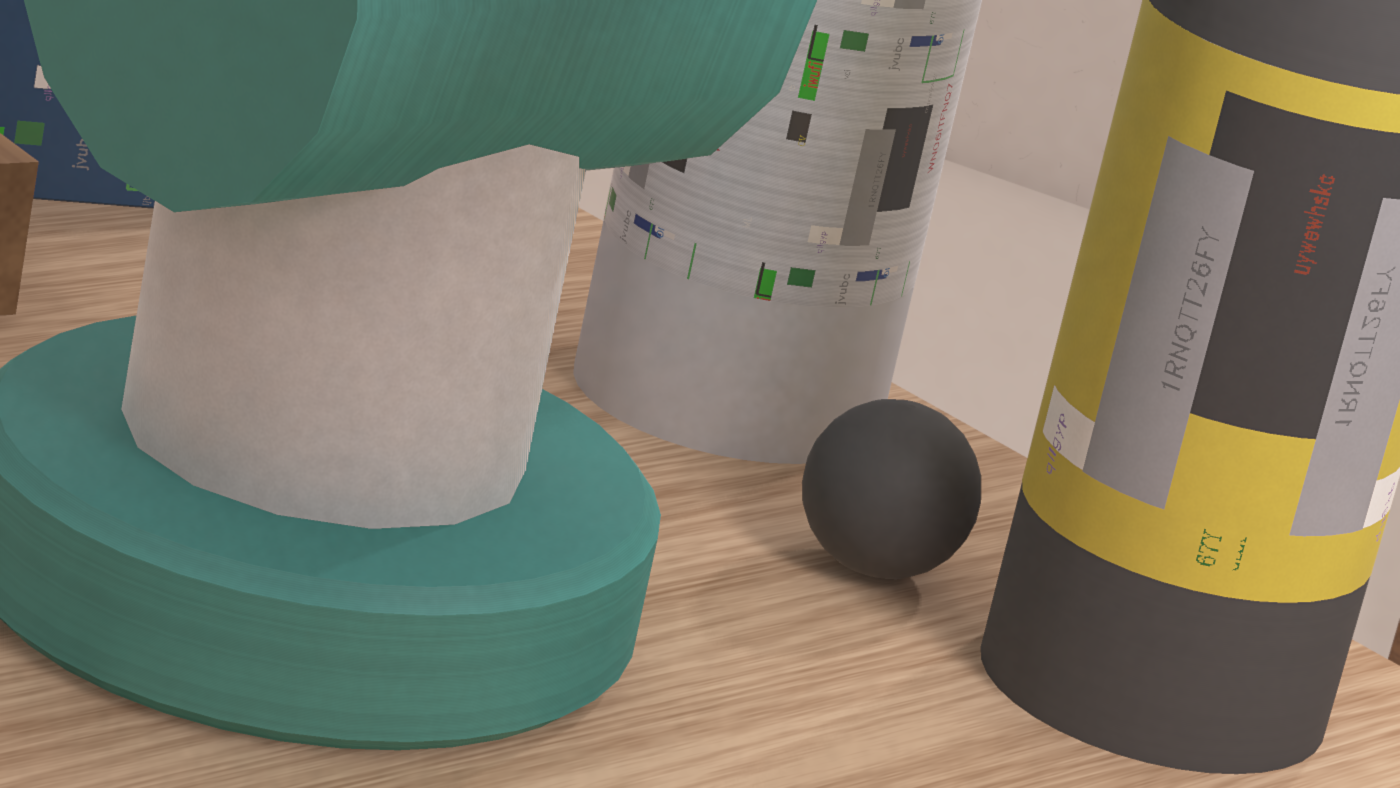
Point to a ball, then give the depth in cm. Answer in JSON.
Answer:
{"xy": [891, 488], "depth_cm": 87.4}

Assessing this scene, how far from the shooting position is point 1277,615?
82.7 centimetres

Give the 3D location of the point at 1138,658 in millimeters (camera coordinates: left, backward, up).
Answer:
(-90, -830, -54)

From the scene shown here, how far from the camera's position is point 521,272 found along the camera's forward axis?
2.550 feet

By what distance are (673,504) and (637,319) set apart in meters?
0.05

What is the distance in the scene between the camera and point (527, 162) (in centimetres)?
76.4

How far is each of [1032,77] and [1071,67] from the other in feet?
0.14

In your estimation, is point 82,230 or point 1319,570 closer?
point 1319,570

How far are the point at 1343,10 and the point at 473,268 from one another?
0.17 m

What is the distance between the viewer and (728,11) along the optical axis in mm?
768

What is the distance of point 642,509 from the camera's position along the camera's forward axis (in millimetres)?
817

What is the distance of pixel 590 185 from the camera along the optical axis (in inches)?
149.88

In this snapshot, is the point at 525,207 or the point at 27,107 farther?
the point at 27,107

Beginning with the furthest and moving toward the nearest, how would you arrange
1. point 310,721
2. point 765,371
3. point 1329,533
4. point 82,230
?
point 82,230 → point 765,371 → point 1329,533 → point 310,721

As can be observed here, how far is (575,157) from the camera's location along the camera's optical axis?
0.78 metres

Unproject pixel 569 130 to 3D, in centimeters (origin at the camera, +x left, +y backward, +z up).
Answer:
(2.5, -76.5, 5.0)

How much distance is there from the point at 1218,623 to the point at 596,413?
0.19 m

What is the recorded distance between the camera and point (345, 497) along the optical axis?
778 millimetres
